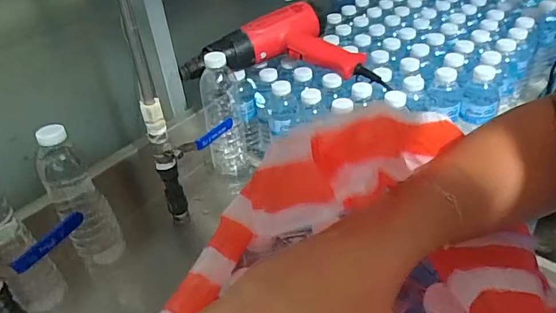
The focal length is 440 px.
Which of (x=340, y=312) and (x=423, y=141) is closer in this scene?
(x=340, y=312)

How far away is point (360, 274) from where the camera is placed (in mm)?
234

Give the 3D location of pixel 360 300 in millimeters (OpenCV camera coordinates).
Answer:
(42, 74, 227)

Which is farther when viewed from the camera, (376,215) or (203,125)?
(203,125)

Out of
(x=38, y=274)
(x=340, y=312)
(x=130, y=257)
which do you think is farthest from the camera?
(x=130, y=257)

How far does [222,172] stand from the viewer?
742mm

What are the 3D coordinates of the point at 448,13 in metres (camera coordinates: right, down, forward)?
(0.362, -0.304, 0.939)

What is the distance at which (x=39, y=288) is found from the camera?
550mm

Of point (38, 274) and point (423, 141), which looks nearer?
point (423, 141)

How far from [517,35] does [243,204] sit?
67.2cm

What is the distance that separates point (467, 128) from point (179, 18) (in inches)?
28.44

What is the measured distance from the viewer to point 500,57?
2.424 ft

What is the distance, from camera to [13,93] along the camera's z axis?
0.774 meters

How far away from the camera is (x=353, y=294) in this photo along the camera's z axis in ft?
0.747

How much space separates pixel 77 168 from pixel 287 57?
0.416 m

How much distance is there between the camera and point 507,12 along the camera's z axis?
903 millimetres

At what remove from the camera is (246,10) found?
1.129 meters

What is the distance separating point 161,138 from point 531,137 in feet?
1.406

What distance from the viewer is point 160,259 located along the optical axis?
700 millimetres

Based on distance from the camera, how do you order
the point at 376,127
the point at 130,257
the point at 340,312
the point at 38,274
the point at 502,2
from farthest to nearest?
the point at 502,2 → the point at 130,257 → the point at 38,274 → the point at 376,127 → the point at 340,312

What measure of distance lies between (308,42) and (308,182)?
0.518 meters

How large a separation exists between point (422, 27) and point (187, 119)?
1.689ft

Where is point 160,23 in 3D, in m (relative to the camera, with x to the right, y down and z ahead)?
(-0.181, -0.205, 0.680)
